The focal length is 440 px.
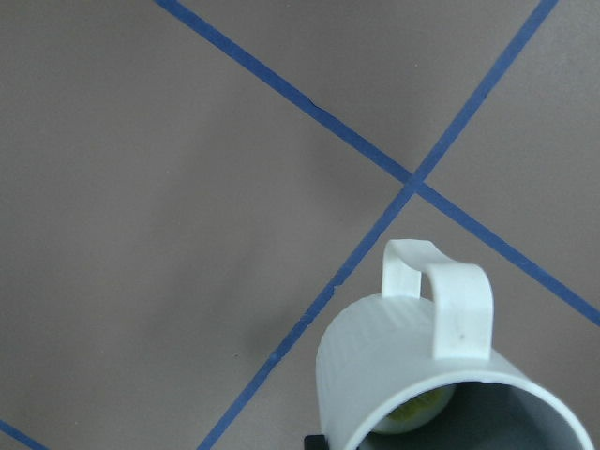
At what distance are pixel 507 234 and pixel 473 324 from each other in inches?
9.25

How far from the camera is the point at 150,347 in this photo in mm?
373

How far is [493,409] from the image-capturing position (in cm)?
18.2

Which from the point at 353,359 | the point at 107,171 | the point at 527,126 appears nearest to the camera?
the point at 353,359

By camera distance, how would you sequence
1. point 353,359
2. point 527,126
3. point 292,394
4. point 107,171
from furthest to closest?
point 292,394, point 107,171, point 527,126, point 353,359

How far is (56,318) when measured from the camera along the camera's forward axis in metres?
0.371

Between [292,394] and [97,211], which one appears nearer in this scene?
[97,211]

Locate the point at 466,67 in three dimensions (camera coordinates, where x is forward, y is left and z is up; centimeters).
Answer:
(31.2, -11.9, 11.4)

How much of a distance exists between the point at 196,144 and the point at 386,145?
0.473 ft

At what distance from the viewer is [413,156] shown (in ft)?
1.074

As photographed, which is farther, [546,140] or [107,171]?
[107,171]

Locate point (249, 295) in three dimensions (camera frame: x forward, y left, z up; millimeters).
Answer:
(358, 42, -56)

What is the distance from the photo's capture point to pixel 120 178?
13.45 inches

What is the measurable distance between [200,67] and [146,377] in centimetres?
26.2

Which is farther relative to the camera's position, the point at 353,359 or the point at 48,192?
the point at 48,192

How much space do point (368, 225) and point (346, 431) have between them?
0.727 feet

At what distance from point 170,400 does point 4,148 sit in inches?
9.78

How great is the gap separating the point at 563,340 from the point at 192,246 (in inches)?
12.24

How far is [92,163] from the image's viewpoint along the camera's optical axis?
34.0 centimetres

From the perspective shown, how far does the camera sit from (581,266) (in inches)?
13.37

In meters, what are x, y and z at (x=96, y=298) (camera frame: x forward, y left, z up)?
(0.365, 0.171, -0.059)

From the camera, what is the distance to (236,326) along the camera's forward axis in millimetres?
365

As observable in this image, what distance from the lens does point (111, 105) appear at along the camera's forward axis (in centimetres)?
33.0
